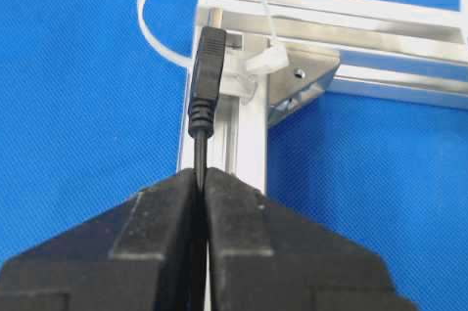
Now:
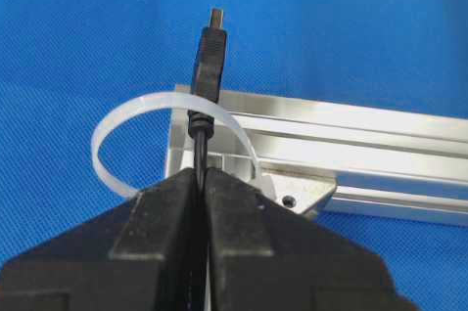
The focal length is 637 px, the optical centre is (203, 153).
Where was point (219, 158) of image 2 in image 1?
[239, 36]
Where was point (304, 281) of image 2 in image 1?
on the gripper
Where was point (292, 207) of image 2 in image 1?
[301, 79]
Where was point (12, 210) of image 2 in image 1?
[60, 83]
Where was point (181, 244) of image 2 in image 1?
on the gripper
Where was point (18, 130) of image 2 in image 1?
[62, 19]
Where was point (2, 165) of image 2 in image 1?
[50, 47]
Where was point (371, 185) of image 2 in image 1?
[369, 64]
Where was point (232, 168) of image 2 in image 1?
[251, 46]
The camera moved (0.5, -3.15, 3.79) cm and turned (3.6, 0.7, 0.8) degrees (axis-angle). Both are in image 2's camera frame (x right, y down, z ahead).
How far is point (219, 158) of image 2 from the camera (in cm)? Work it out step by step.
Match in image 1: (239, 36)
Lens distortion: small
Corrected for the turn = (239, 36) rotated by (-3.6, -0.7, -0.8) degrees = (230, 77)
Shift in y = 77 - 158 = -81 px
Pixels from centre = 77 - 153 = -76 px
Depth = (focal length · move down - pixels from centre · move ahead) / shift = (637 · (-3.15) - (-76) · 3.79) / (-81) = (-2006.55 - (-288.04)) / (-81) = -1718.51 / (-81) = 21.2 cm
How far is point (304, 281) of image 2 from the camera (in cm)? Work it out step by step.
Match in image 1: it moves with the camera, so can't triangulate
Depth by eye ≈ 8.5 cm
